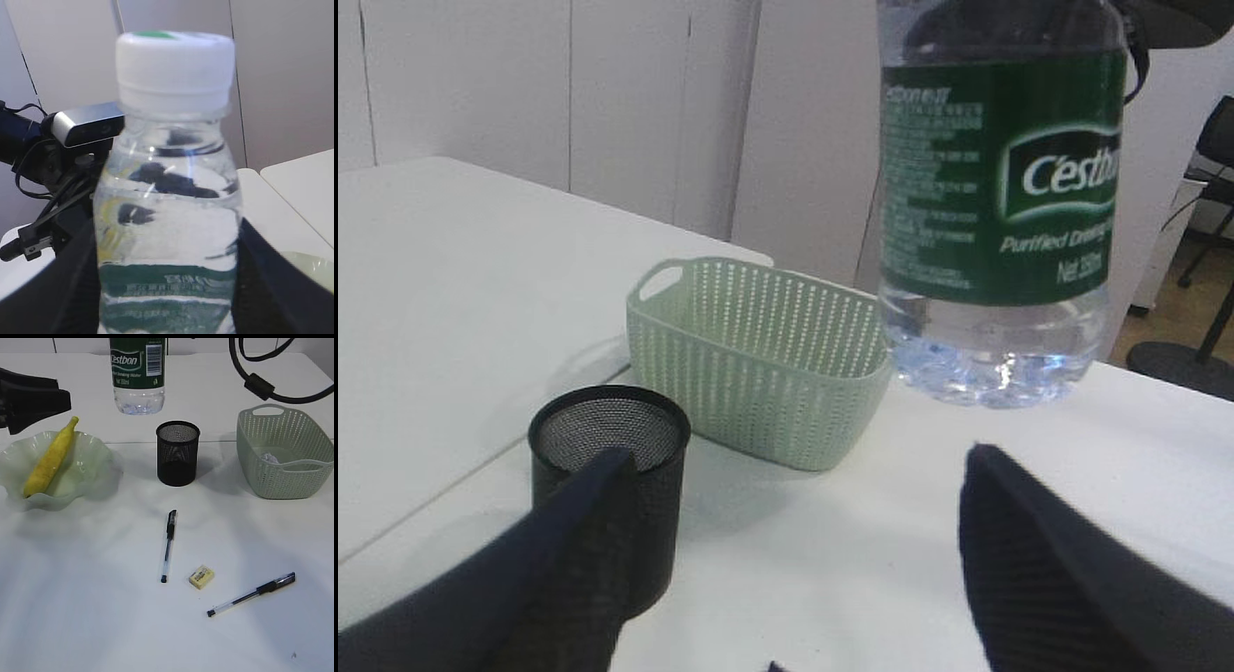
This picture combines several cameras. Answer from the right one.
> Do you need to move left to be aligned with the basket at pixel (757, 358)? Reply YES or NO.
YES
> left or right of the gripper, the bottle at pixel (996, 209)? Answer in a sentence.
In the photo, the bottle at pixel (996, 209) is found to the right of the gripper.
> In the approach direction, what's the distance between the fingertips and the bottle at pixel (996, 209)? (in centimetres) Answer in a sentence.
The gripper's remaining advance to be level with the bottle at pixel (996, 209) is 5.2 centimetres.
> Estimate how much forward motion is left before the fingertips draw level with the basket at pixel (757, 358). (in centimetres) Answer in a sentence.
Measured along the approach axis, the fingertips are short of the basket at pixel (757, 358) by 32.9 centimetres.
